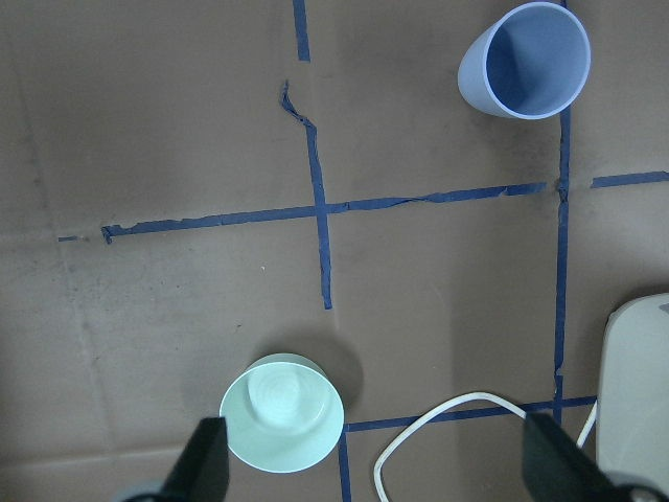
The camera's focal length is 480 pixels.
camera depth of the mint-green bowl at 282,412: 50.6 centimeters.
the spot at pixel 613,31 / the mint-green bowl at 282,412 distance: 48.5 centimeters.
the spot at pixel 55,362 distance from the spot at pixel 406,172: 39.7 centimeters.
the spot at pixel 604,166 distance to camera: 46.4 centimeters.
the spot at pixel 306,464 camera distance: 47.9 centimeters.
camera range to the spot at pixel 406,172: 45.6 centimeters.
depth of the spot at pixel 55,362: 48.5 centimeters.
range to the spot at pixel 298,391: 50.1 centimeters.
